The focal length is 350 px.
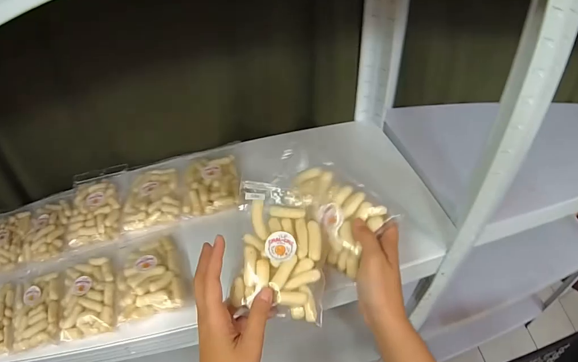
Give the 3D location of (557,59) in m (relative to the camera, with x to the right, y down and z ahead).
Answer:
(0.239, -0.122, 0.236)

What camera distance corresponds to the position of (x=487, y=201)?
13.76 inches

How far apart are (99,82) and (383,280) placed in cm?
44.0

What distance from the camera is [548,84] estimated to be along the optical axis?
0.840ft

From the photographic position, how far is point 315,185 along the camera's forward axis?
370 millimetres

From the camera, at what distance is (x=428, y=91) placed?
0.624 m

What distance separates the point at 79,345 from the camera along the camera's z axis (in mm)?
325

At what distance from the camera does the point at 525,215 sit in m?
0.492

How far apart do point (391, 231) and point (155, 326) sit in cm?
27.8

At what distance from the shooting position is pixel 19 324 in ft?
1.039

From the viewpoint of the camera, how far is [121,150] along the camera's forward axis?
1.697ft

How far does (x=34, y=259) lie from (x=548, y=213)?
83.7cm

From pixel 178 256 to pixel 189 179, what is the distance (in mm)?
143

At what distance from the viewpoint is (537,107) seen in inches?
10.71

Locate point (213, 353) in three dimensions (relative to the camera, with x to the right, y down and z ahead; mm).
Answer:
(-64, 141, 262)

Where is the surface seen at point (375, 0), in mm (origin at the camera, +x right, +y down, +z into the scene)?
(127, -277, 471)
